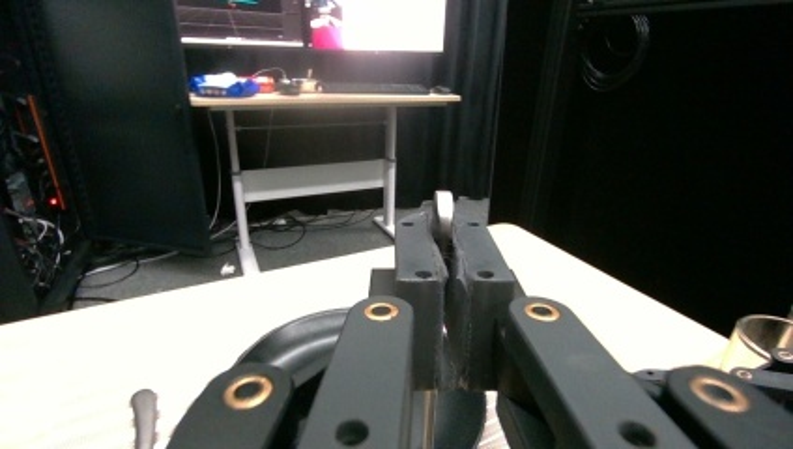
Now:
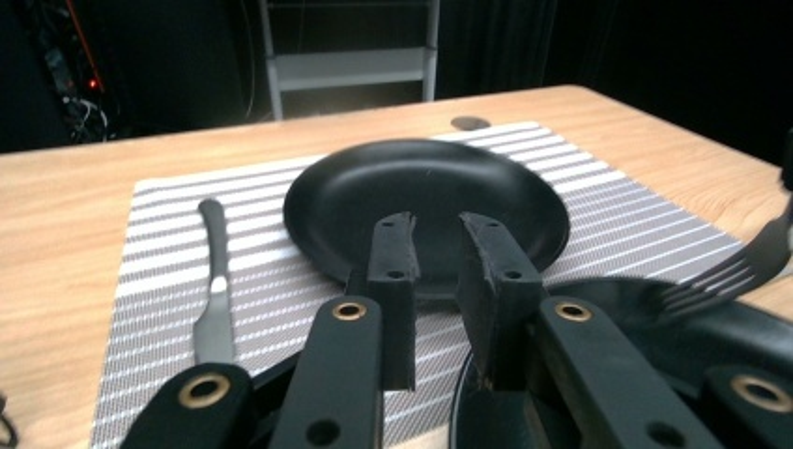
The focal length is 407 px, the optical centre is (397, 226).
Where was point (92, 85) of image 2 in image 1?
[53, 203]
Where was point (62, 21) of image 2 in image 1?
[30, 146]
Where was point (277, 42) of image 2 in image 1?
[243, 156]
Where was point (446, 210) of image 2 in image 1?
hidden
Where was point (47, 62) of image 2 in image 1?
[8, 185]
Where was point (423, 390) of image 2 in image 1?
out of view
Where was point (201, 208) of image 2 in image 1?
[132, 401]
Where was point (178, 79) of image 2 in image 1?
[142, 196]
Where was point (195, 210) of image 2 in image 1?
[127, 402]
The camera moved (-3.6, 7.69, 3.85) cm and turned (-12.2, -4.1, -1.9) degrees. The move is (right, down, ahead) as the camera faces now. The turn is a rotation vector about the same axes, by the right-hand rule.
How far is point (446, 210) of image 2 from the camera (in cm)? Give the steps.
Same point in image 1: hidden, so can't triangulate
Depth by eye ≈ 33.1 cm
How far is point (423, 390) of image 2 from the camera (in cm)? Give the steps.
Same point in image 1: out of view, so can't triangulate
Depth by eye ≈ 21.3 cm
